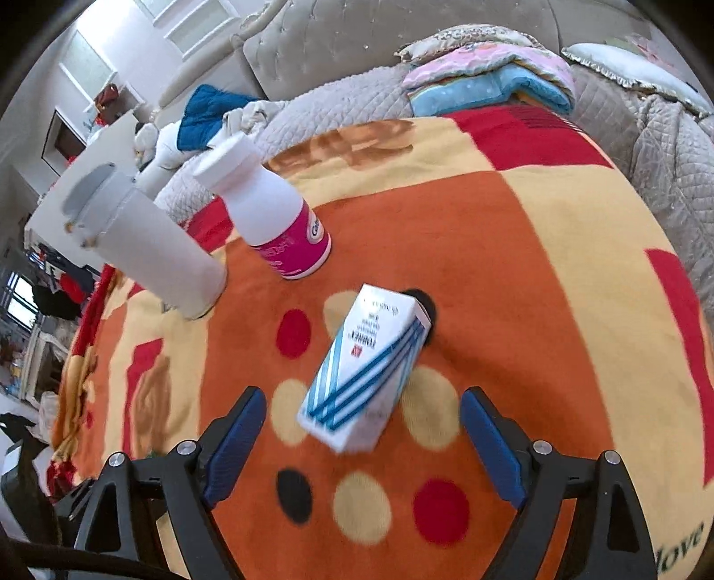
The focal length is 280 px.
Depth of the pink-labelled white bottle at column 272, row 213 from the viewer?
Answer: Somewhere near 154 mm.
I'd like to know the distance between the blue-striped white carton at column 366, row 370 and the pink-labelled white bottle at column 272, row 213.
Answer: About 111 mm apart.
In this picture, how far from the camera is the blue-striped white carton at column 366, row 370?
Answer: Somewhere near 110 mm.
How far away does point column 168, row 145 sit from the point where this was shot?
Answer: Estimated at 1116 mm.
